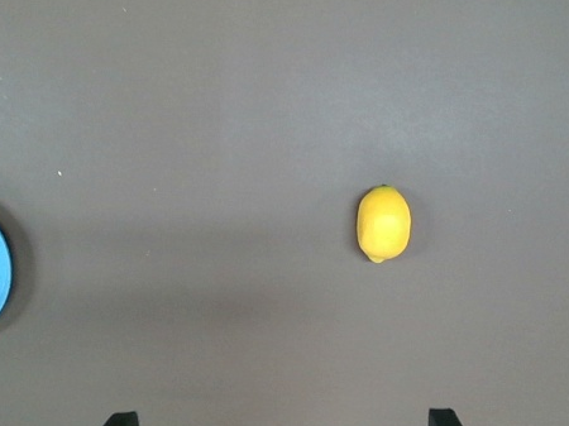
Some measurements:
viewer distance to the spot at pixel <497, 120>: 22.8 inches
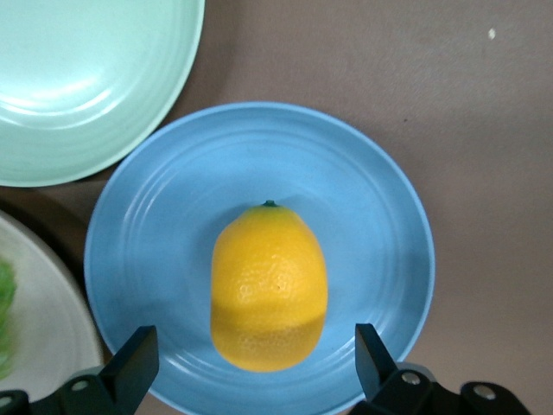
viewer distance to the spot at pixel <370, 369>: 4.9 inches
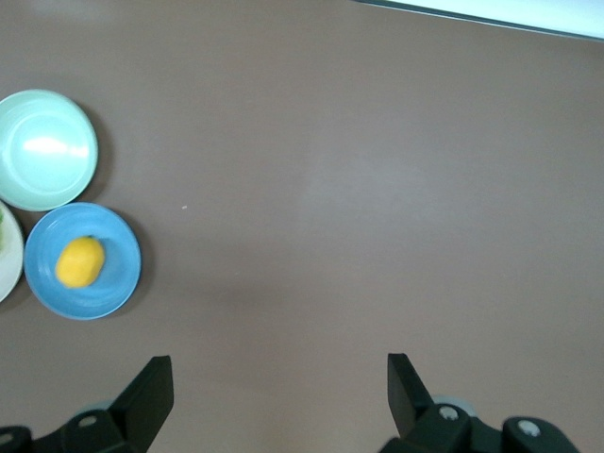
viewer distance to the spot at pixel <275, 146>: 24.2 inches
